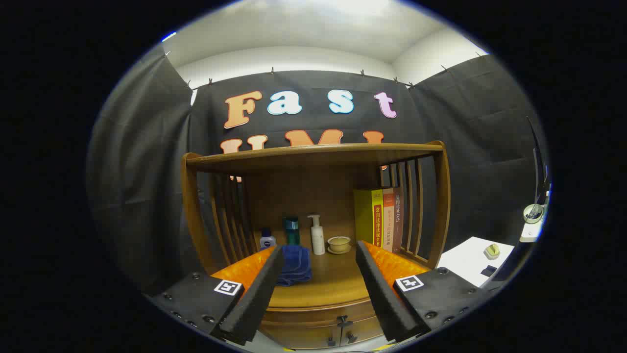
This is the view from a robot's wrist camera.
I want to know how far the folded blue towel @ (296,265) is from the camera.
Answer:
Around 429 mm
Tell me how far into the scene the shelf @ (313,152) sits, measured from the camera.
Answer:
Around 286 mm
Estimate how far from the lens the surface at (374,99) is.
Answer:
Around 1205 mm
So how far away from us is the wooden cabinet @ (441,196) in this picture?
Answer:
Around 331 mm
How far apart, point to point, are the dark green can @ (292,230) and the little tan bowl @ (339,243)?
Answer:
Around 194 mm
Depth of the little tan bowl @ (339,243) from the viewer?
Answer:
Around 584 mm
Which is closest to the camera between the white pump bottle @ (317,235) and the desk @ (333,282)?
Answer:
The desk
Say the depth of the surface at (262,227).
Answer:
Around 624 mm
